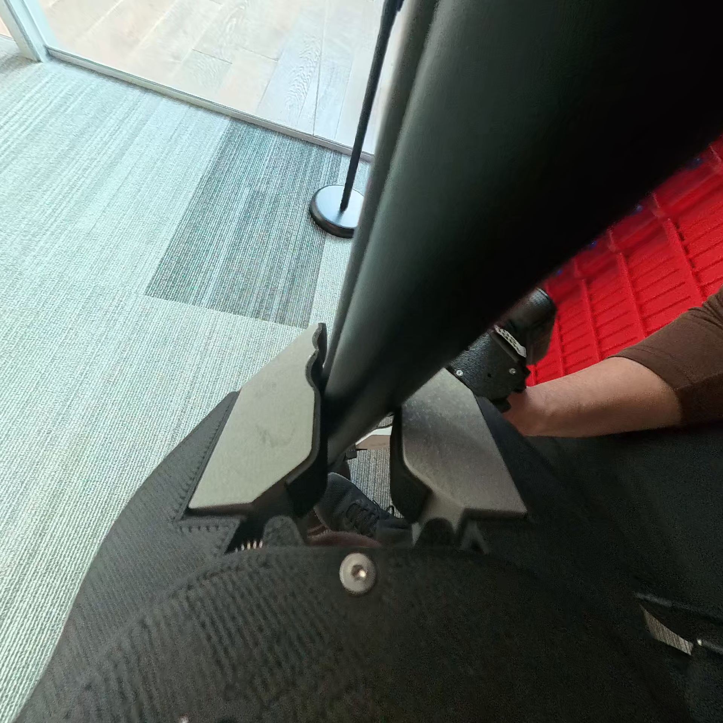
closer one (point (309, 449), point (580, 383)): point (309, 449)
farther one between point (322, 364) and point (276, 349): point (276, 349)
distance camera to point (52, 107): 101.8 cm
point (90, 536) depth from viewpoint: 62.3 cm
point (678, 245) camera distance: 55.9 cm
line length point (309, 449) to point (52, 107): 164.4 cm
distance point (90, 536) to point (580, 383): 90.7 cm
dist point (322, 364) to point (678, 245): 77.5 cm
